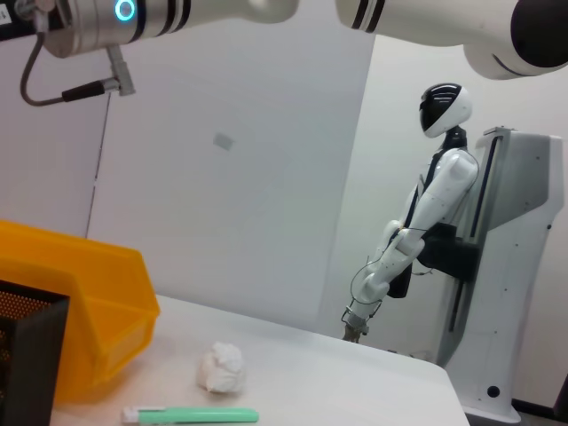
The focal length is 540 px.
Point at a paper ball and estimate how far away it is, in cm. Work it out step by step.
Pixel: (222, 369)
Edges: (219, 392), (226, 343)
Apparent size = sqrt((226 - 219)^2 + (392 - 343)^2) = 49 px
True size: about 5.0 cm
Depth = focal length * true size / apparent size = 540 * 5.0 / 49 = 55.1 cm
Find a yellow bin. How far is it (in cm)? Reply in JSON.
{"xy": [81, 310], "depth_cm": 43.4}
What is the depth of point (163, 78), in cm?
82.9
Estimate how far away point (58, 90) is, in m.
0.715
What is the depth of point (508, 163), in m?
1.807
